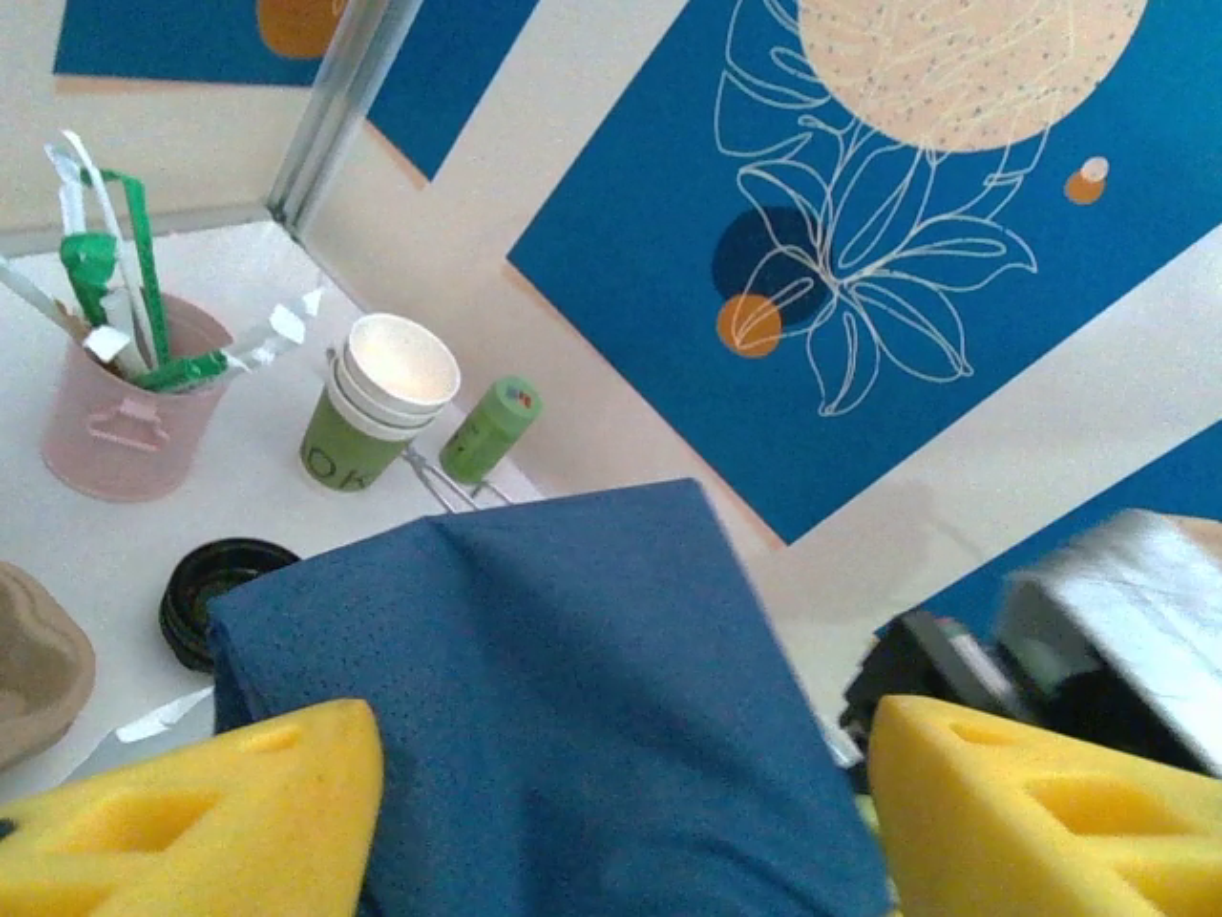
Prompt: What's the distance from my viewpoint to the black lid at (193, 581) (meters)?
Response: 0.472 meters

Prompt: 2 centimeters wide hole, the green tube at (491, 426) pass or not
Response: no

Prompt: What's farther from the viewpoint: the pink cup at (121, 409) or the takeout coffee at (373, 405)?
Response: the takeout coffee

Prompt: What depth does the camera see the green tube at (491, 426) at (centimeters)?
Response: 67.2 centimeters

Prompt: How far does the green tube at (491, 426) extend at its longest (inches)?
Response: 4.6 inches

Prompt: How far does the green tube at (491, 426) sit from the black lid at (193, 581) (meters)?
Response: 0.276 meters

